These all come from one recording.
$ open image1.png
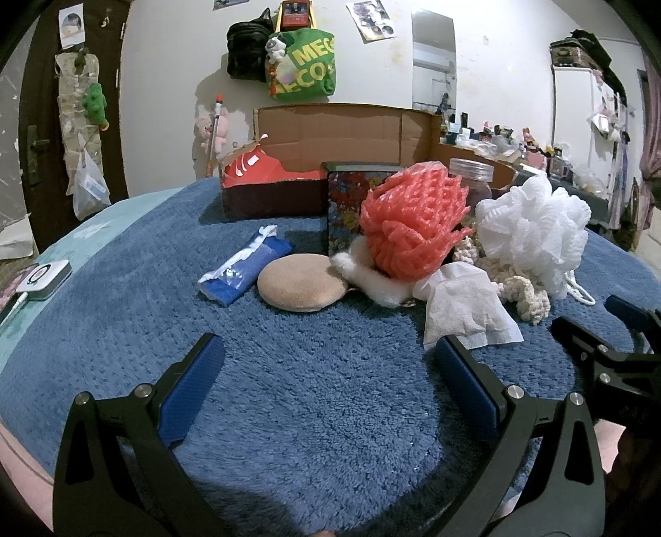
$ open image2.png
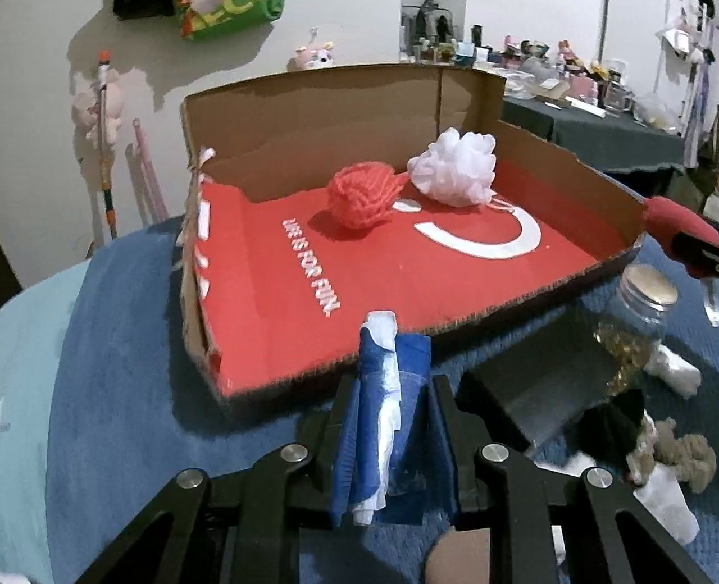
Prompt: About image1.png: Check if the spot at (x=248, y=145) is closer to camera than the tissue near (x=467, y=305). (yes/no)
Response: No.

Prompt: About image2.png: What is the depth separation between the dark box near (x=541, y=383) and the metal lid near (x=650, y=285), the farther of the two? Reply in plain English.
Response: About 2.4 centimeters further away.

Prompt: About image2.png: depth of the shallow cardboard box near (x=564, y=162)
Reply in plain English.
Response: 29.8 centimeters, roughly.

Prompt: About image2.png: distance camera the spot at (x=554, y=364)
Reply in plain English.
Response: The spot at (x=554, y=364) sits about 12.2 centimeters away.

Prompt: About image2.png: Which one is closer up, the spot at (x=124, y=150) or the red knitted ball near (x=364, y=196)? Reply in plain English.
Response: Closer: the red knitted ball near (x=364, y=196)

